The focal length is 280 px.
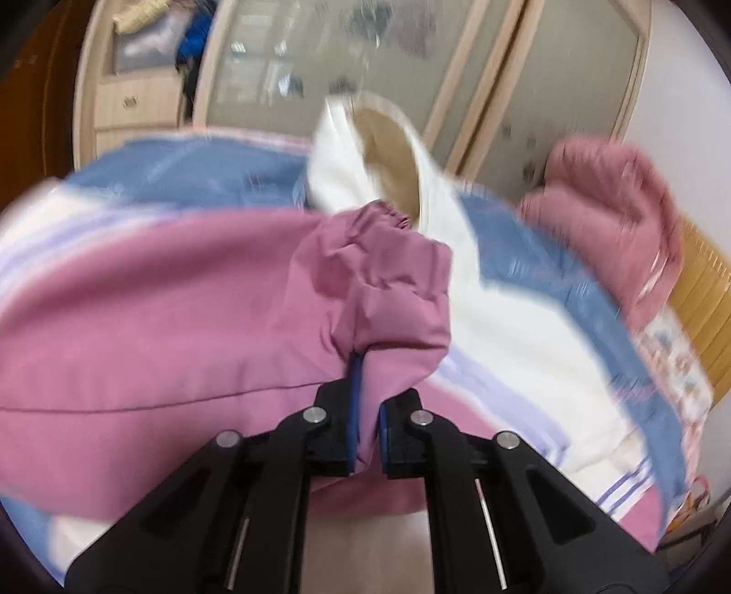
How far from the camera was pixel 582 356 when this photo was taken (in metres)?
0.231

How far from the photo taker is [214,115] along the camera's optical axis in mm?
680

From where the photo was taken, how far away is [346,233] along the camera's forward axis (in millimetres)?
146

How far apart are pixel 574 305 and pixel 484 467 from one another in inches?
21.86

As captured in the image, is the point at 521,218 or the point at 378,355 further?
the point at 521,218

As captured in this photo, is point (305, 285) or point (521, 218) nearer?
point (305, 285)

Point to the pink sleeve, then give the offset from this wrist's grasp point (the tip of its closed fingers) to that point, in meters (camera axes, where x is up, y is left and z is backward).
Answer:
(389, 283), offset (0.038, -0.011, 0.006)

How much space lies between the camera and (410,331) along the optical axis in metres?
0.111

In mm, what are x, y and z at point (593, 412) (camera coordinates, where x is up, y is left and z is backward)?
(-110, -207, -175)

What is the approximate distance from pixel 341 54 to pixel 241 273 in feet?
2.863

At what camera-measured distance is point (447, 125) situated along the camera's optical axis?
0.867 meters

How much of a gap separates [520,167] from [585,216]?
1.477ft

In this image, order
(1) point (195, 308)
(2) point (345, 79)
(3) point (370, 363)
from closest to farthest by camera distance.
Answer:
(3) point (370, 363)
(1) point (195, 308)
(2) point (345, 79)

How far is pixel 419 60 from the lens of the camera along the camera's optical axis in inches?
26.47

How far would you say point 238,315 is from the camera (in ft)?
0.425

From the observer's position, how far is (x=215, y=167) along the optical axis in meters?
0.382

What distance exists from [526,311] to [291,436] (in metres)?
0.261

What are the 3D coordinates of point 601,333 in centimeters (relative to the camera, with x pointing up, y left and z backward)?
(-8.4, -46.7, -40.9)
